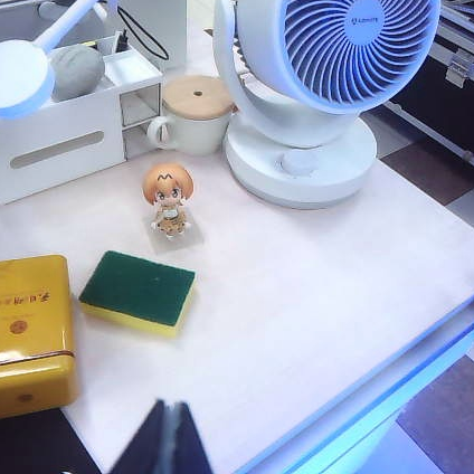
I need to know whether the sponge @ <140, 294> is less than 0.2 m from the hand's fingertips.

No.

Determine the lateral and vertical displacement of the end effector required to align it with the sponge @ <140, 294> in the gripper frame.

0.077 m to the left / 0.251 m down.

